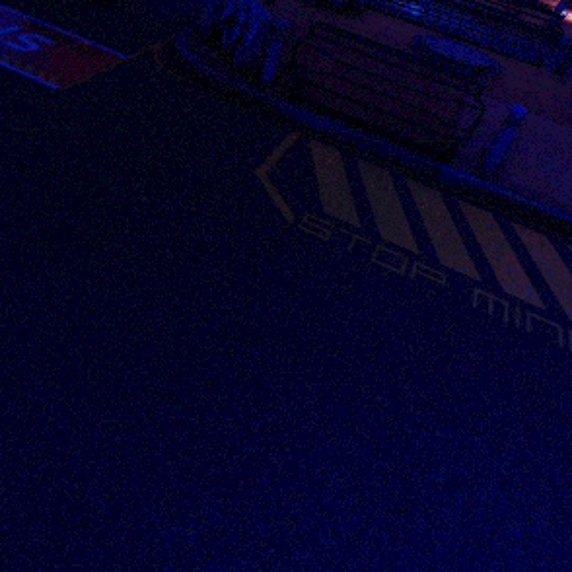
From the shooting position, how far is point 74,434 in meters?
4.45

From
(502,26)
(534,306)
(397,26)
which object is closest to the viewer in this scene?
(534,306)

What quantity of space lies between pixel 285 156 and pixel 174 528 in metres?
5.31

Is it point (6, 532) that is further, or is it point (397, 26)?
point (397, 26)

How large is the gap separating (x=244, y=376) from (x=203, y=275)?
3.99 ft

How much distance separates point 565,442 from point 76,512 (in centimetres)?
410

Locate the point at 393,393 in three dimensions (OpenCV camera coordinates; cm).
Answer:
(88, 86, 570)

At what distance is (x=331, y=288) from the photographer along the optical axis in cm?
651

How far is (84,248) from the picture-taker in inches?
230

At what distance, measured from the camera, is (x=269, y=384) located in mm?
5341

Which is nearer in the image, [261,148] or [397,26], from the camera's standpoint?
[261,148]

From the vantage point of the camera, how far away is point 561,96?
1332 cm

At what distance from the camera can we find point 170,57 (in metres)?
9.84

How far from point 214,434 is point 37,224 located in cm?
274

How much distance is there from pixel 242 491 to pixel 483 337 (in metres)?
3.21

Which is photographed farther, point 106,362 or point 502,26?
point 502,26

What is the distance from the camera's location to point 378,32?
13569mm

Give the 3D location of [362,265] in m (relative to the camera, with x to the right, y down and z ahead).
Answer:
(0.80, -0.28, 6.97)

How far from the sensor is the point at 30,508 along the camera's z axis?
4.01 metres

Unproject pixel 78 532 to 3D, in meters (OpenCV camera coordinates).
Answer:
(-1.29, 1.47, 4.02)

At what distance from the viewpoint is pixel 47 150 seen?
22.4 feet

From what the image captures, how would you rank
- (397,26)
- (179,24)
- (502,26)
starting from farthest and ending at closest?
(502,26), (397,26), (179,24)

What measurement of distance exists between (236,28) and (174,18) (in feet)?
6.90
